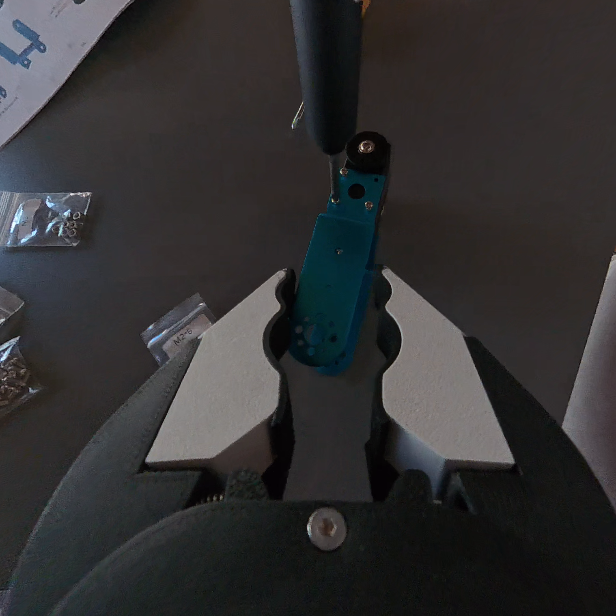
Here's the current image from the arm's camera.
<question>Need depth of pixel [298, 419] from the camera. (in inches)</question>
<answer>6.9in</answer>
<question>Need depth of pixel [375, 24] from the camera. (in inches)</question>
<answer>8.9in</answer>
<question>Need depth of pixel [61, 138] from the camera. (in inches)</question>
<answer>9.9in</answer>
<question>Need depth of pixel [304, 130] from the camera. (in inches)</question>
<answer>8.5in</answer>
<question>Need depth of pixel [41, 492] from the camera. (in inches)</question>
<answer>7.6in</answer>
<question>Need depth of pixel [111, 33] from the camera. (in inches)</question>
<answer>10.5in</answer>
